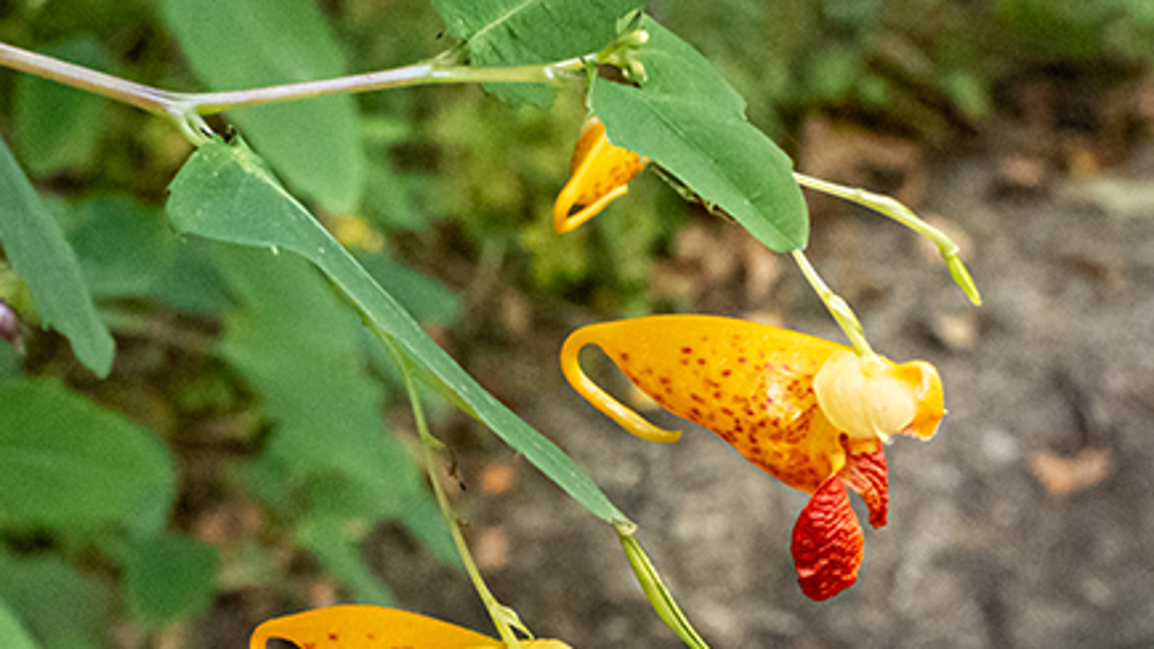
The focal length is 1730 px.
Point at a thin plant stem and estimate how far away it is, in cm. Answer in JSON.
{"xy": [256, 94], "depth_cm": 10.2}
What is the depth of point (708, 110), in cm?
10.1
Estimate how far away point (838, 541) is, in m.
0.110
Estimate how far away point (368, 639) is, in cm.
11.9
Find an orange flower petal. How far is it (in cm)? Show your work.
Position in the image: (727, 387)
Endpoints: (578, 331), (838, 434)
Size in the image = √((838 − 578)² + (434 − 331)²) = 280 px
True size ≈ 1.9 cm
Distance from the camera = focal length × true size / size in the image = 1730 × 1.9 / 280 = 11.7 cm
